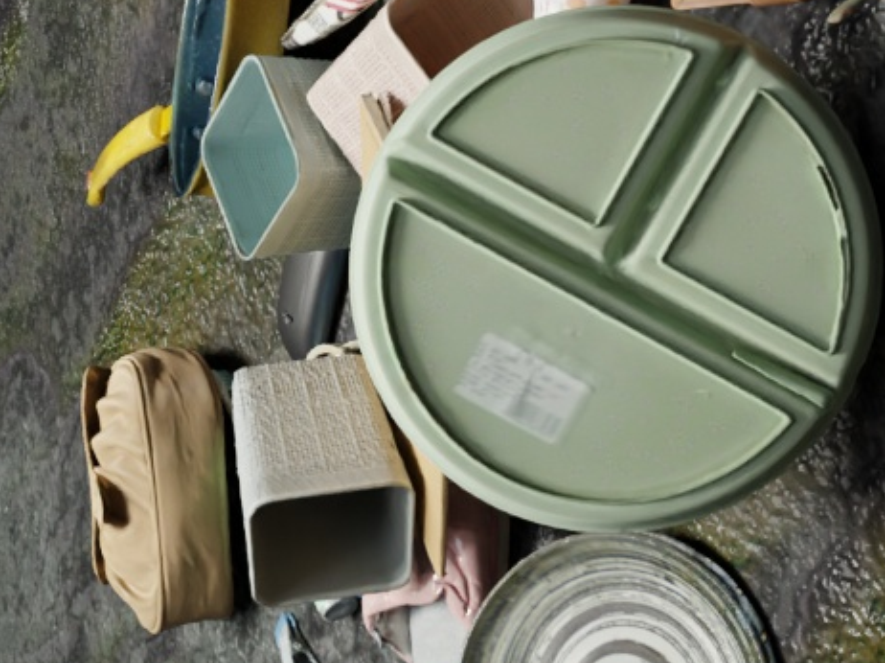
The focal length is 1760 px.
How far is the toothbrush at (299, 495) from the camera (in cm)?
120.6
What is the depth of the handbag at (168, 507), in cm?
128.0
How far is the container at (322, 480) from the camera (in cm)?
98.5
